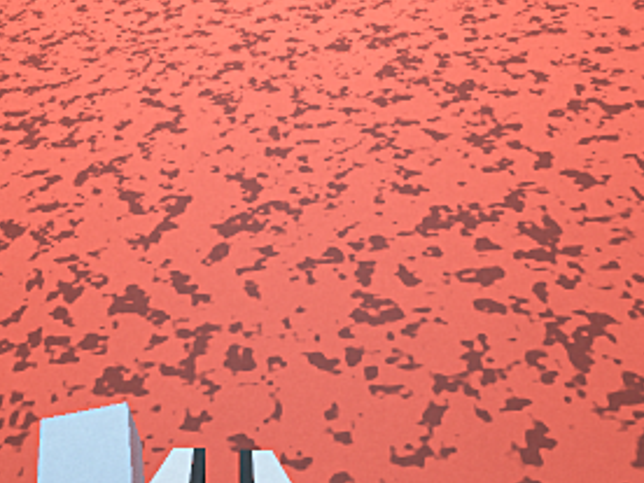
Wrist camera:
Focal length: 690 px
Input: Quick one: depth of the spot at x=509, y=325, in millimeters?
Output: 277 millimeters, roughly.
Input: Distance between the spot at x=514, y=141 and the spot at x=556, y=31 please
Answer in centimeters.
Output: I'd say 14.0 centimeters.
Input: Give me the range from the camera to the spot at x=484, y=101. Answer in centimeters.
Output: 41.7 centimeters, roughly.
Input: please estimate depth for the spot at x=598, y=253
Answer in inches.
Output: 12.2 inches from the camera.
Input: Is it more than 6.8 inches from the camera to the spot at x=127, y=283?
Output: Yes.
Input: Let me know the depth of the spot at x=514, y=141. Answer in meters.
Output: Its depth is about 0.382 meters.
